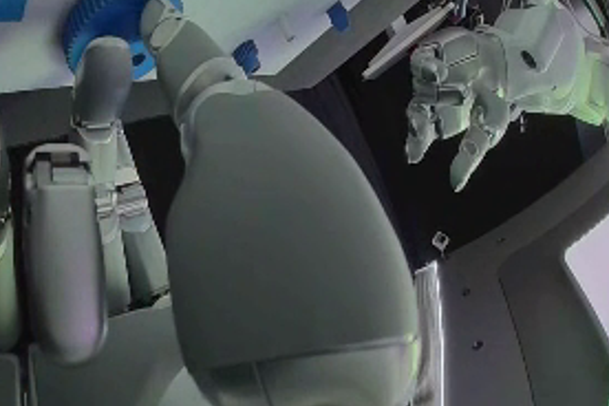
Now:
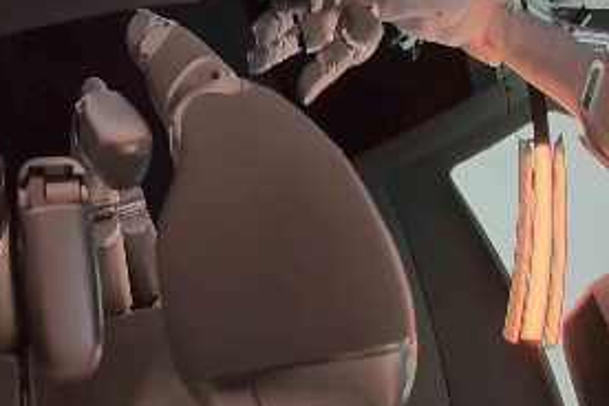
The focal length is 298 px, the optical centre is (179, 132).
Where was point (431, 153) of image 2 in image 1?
[545, 234]
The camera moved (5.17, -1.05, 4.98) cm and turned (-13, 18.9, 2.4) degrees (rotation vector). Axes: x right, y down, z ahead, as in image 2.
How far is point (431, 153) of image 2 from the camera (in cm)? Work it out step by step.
Match in image 1: (545, 234)
Lens distortion: too large to triangulate
Depth ≈ 210.5 cm
